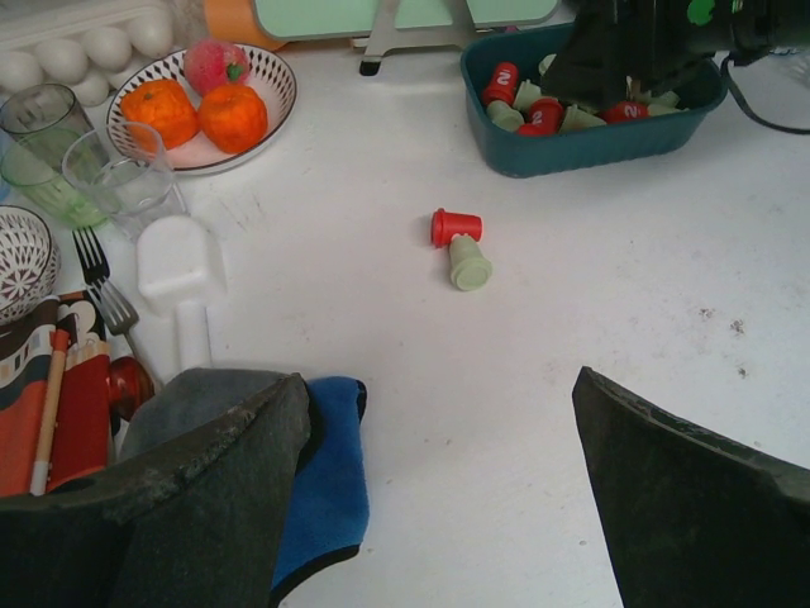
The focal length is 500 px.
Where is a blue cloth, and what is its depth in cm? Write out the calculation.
Location: (327, 518)
Opposite edges: (316, 572), (352, 379)
Span in pixels = sqrt((352 - 316)**2 + (572 - 379)**2) = 196 px
True span ~ 13.6 cm
Depth = focal length * true span / span in pixels = 500 * 13.6 / 196 = 34.7 cm
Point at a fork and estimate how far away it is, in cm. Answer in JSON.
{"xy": [119, 316], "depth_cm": 44.5}
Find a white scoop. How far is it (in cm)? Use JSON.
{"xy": [181, 269], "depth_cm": 42.4}
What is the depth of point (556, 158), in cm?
48.2
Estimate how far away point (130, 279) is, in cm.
46.9
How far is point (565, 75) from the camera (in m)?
0.367
